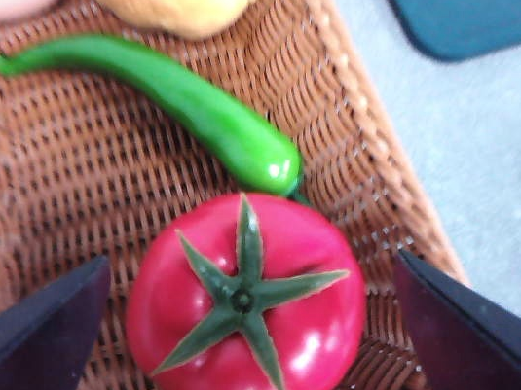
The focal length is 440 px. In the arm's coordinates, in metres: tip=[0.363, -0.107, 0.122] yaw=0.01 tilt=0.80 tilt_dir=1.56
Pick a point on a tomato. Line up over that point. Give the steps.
Tomato: pixel (315, 329)
Spot straight below the gripper: (256, 274)
Offset right in the picture: about 0.017 m
Offset up in the picture: about -0.015 m
Picture right, in the arm's axes = (cos(yaw), sin(yaw)) = (cos(0.01), sin(0.01)) = (1.000, 0.010)
Picture up, in the arm's axes = (-sin(yaw), cos(yaw)) = (-0.010, 1.000)
Move = offset right * picture right + offset up * picture up = 0.017 * (1.000, 0.010) + (-0.015) * (-0.010, 1.000) = (0.017, -0.015) m
Goal = tip + move = (0.363, -0.107) + (0.017, -0.015) = (0.380, -0.122) m
Distance to move = sqrt(0.017^2 + (-0.015)^2) = 0.023 m
Lined up to begin with (within 0.02 m)? 0.023 >= 0.02, so no
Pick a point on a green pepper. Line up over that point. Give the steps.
Green pepper: pixel (262, 159)
Spot straight below the gripper: (256, 274)
Offset right in the picture: about 0.004 m
Offset up in the picture: about 0.055 m
Picture right, in the arm's axes = (cos(yaw), sin(yaw)) = (cos(0.01), sin(0.01)) = (1.000, 0.010)
Picture up, in the arm's axes = (-sin(yaw), cos(yaw)) = (-0.010, 1.000)
Move = offset right * picture right + offset up * picture up = 0.004 * (1.000, 0.010) + 0.055 * (-0.010, 1.000) = (0.003, 0.055) m
Goal = tip + move = (0.363, -0.107) + (0.003, 0.055) = (0.366, -0.052) m
Distance to move = sqrt(0.003^2 + 0.055^2) = 0.055 m
Lined up to begin with (within 0.02 m)? 0.055 >= 0.02, so no
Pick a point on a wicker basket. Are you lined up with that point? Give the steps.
Wicker basket: pixel (63, 170)
Spot straight below the gripper: (256, 274)
Offset right in the picture: about -0.092 m
Offset up in the picture: about 0.062 m
Picture right, in the arm's axes = (cos(yaw), sin(yaw)) = (cos(0.01), sin(0.01)) = (1.000, 0.010)
Picture up, in the arm's axes = (-sin(yaw), cos(yaw)) = (-0.010, 1.000)
Move = offset right * picture right + offset up * picture up = -0.092 * (1.000, 0.010) + 0.062 * (-0.010, 1.000) = (-0.093, 0.061) m
Goal = tip + move = (0.363, -0.107) + (-0.093, 0.061) = (0.270, -0.046) m
Distance to move = sqrt((-0.093)^2 + 0.061^2) = 0.111 m
Lined up (within 0.02 m)? 0.111 >= 0.02, so no
